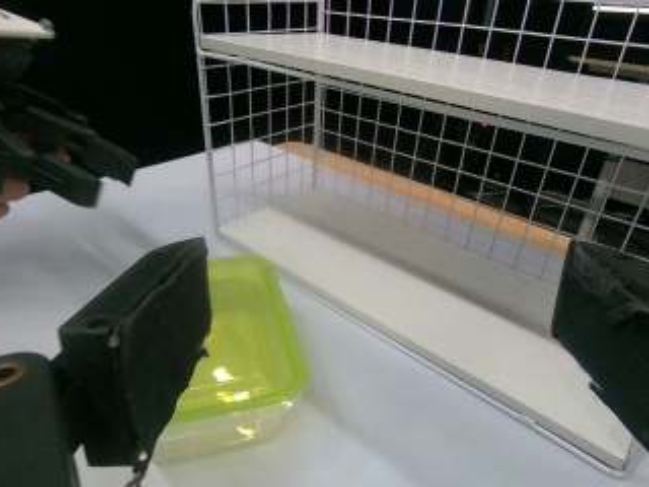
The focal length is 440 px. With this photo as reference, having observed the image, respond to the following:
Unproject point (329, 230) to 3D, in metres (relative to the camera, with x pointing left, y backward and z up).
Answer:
(-0.006, -0.476, 0.014)

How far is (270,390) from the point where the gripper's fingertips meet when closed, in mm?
216

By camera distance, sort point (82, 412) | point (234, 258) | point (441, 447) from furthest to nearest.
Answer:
1. point (234, 258)
2. point (441, 447)
3. point (82, 412)

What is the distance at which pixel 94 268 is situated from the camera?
1.380ft

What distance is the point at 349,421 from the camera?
0.943 feet

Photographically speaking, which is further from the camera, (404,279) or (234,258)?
(404,279)

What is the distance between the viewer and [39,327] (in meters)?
0.349

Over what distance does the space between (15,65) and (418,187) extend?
1.516 ft

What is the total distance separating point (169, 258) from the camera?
8.1 centimetres

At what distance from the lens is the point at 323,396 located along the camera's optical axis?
304 mm

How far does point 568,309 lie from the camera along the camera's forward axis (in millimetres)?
86

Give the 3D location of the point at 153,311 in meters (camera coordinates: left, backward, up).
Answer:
(0.026, -0.068, -0.010)

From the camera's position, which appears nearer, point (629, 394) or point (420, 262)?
point (629, 394)

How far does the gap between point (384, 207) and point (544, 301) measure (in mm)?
223

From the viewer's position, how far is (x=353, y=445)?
0.272 metres

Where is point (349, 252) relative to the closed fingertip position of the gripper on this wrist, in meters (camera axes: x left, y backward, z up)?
(-0.013, -0.326, -0.003)

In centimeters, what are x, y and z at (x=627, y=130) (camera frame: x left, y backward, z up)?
(-14.8, -20.9, 5.5)

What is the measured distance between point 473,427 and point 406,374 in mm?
58

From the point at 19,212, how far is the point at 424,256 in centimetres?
45.4

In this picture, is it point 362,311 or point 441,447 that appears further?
point 362,311

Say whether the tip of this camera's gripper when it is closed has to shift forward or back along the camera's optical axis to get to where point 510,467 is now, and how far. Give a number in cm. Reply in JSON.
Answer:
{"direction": "forward", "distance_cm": 15.0}

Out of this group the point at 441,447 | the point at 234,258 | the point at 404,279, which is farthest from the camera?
the point at 404,279

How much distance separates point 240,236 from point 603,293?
0.405 m

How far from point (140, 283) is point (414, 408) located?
0.265 meters

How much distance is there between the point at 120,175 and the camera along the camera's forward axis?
13.86 inches

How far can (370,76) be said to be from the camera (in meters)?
0.299

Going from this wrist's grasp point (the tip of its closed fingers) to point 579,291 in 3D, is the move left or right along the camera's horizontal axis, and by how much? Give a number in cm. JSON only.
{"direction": "right", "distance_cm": 3.6}
